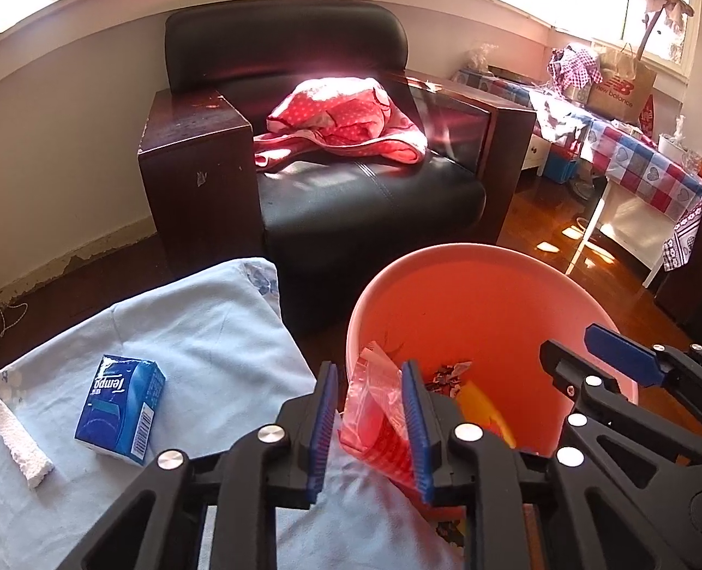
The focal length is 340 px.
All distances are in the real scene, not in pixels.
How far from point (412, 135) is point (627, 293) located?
3.461 feet

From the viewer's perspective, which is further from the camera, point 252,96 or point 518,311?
point 252,96

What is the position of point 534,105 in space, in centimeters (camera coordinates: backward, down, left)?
(-114.9, -78.4, -78.4)

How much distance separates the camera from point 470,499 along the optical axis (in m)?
0.063

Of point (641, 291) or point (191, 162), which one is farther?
point (641, 291)

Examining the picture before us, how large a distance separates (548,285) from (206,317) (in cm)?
30.0

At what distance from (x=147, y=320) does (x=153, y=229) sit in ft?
3.629

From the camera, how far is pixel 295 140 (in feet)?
2.431

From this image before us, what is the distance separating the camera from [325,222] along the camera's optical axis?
626 mm

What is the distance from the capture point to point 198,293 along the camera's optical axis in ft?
0.891

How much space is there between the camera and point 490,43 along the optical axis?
4.412 ft

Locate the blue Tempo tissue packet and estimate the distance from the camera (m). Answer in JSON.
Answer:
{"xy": [121, 408], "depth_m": 0.174}

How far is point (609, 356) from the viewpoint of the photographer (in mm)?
140

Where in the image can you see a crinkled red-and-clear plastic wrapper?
[375,408]

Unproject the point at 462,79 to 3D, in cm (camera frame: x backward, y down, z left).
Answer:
(-140.2, -104.1, -54.5)

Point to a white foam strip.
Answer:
(23, 446)

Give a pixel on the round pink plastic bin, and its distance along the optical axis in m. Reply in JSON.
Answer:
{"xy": [484, 266], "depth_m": 0.288}

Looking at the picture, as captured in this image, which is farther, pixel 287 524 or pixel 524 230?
pixel 524 230

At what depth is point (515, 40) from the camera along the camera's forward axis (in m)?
1.379

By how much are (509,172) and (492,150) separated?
0.122m

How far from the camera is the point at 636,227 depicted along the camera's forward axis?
1000mm
